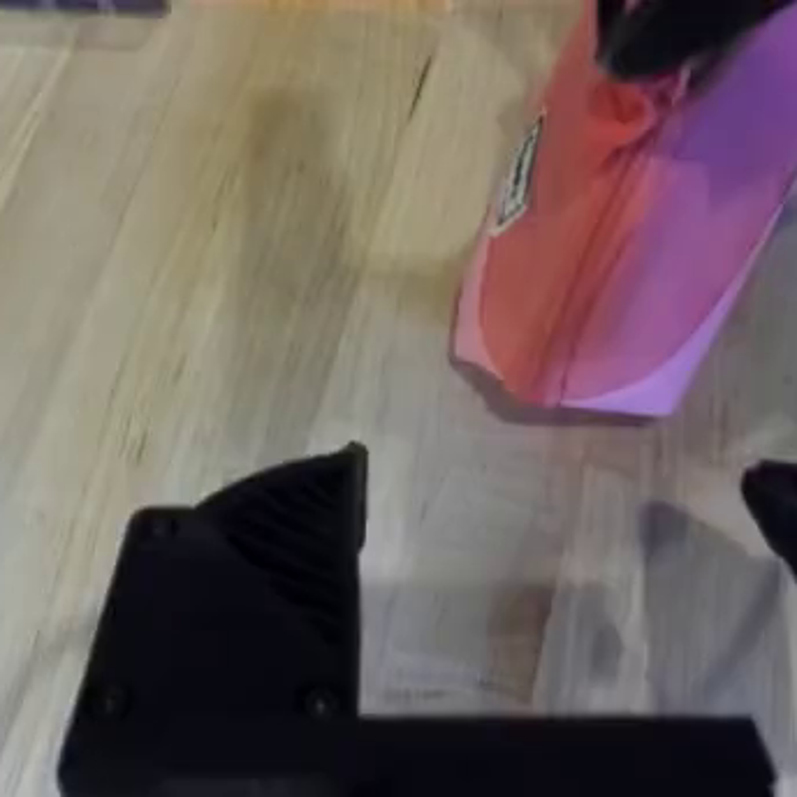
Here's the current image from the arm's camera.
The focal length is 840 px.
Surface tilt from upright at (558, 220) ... 25°
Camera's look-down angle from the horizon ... 71°
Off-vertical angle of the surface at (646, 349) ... 31°
